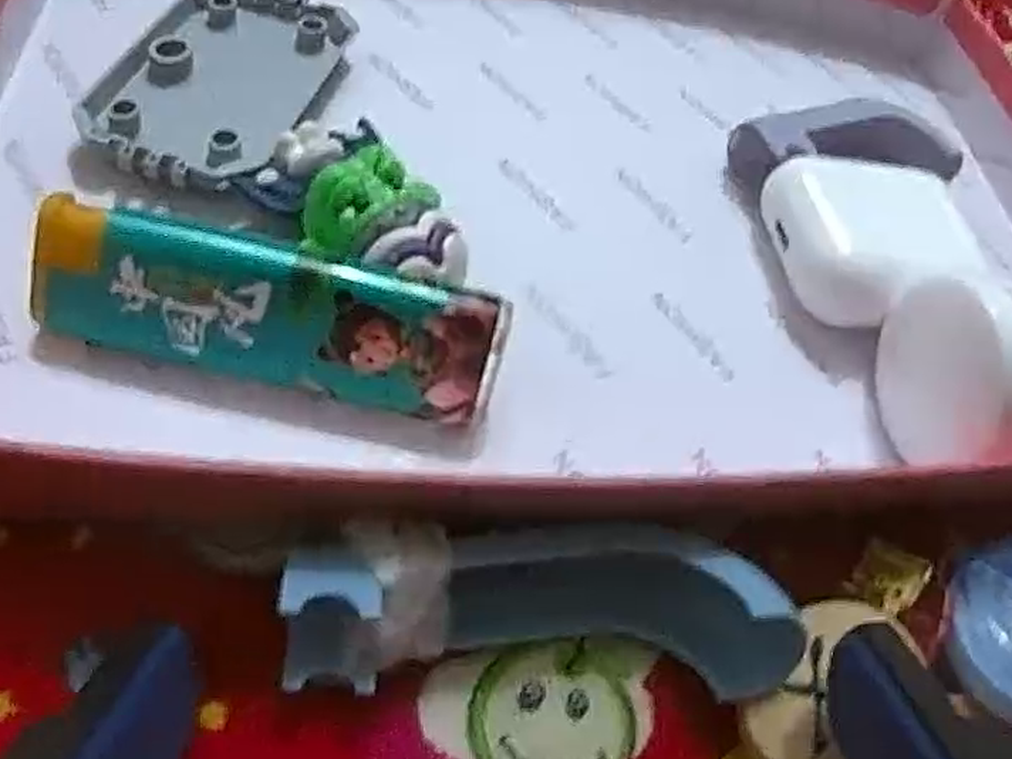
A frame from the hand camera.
Pulling the teal tube to centre it in the picture: is the trailing edge its left or right side?
=> Left.
Moving sideways at a steady speed, the teal tube would exit the picture quickest by heading which way, right or left?
=> Left.
